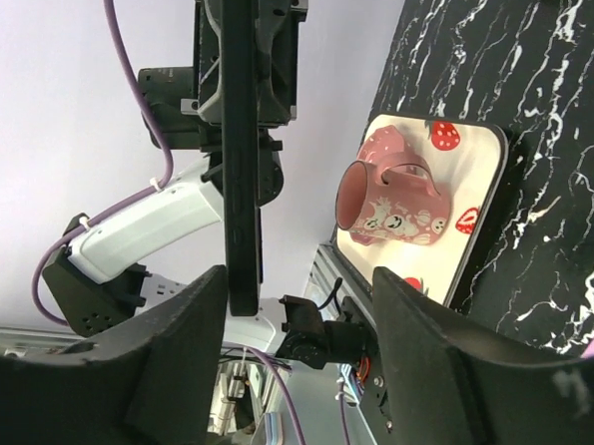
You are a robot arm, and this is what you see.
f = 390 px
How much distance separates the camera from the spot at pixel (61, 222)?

75.6 centimeters

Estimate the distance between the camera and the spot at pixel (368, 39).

75.3 centimeters

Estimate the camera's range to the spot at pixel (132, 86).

32.2 centimeters

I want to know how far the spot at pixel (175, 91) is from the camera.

32.7 centimeters

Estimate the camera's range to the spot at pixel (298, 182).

82.6 centimeters

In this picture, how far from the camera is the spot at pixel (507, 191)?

39.5 centimeters

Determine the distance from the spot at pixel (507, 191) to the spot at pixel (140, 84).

36.4 centimeters

